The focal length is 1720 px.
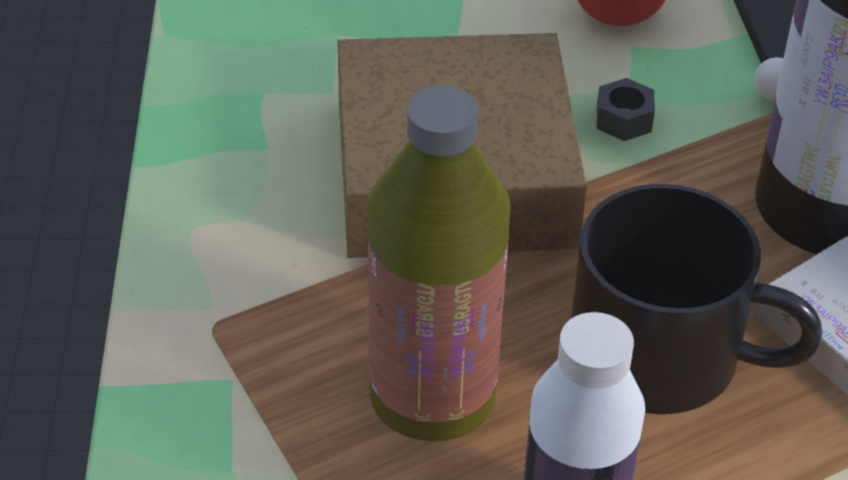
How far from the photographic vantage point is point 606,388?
0.705 meters

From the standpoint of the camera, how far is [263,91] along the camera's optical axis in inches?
39.99

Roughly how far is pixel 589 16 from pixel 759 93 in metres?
0.124

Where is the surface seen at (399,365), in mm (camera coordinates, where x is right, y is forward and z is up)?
(-11, 802, -59)

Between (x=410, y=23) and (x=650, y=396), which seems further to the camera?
(x=410, y=23)

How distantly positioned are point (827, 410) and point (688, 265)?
0.334ft

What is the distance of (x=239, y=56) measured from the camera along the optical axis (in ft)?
3.405

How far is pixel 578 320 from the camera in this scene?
71.0 centimetres

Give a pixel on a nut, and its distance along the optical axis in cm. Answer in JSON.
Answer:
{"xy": [625, 99], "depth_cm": 100.6}

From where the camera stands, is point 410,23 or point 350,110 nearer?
point 350,110

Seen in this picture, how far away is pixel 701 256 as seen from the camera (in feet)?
2.881

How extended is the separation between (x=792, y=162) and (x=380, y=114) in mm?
220

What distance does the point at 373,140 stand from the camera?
914 mm

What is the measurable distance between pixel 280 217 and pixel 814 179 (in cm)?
28.7

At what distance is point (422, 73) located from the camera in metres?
0.953

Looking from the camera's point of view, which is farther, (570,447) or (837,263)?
(837,263)

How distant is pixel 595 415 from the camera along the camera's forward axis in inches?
27.91

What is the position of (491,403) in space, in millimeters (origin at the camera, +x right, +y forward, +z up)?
(33, 843, -80)
